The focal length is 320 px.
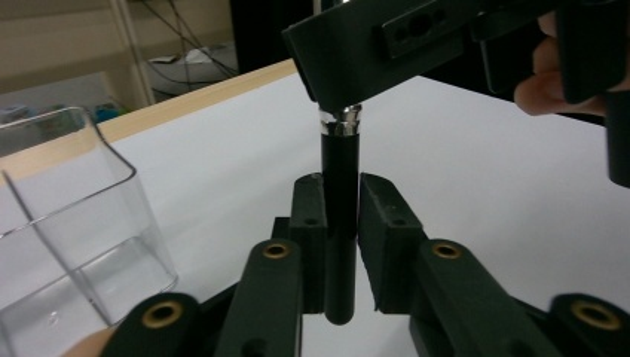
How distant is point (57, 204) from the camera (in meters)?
0.183

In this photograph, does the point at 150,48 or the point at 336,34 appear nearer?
the point at 336,34

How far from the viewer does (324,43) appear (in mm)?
71

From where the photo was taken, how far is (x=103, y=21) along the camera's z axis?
1.285 metres

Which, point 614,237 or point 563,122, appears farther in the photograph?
point 563,122

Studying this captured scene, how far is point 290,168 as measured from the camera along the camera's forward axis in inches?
11.90

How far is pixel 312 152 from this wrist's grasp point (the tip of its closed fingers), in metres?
0.215

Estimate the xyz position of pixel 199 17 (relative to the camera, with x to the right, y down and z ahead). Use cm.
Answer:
(-55.6, -78.0, 154.7)

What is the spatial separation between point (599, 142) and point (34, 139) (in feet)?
1.667

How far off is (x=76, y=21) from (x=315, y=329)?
1.548 metres

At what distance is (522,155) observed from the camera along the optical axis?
0.334 meters

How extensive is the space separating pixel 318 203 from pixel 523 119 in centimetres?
41.6

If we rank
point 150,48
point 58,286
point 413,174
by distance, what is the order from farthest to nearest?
point 150,48 → point 413,174 → point 58,286

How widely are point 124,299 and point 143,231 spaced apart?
4.5cm

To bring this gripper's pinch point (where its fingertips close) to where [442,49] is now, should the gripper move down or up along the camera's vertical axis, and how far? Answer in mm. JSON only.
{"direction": "up", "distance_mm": 38}

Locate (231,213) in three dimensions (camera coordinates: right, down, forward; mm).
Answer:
(-66, 27, 254)

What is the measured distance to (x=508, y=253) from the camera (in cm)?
23.2

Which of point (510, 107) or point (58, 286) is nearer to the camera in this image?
point (58, 286)

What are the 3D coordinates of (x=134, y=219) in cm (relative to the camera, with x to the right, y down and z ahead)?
(-8.9, 2.0, 15.8)

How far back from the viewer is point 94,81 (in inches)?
77.19

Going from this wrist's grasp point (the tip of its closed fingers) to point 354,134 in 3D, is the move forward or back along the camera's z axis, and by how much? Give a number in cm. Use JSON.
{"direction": "back", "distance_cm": 2.3}

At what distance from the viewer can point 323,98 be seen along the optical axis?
3.01 inches

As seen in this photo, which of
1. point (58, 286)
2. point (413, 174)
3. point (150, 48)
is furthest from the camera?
point (150, 48)

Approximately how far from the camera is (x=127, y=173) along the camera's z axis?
6.39 inches

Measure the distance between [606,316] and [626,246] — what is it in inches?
10.50

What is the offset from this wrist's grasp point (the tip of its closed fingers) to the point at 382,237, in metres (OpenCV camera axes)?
(0.006, 0.006, -0.040)

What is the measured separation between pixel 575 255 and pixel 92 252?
306mm
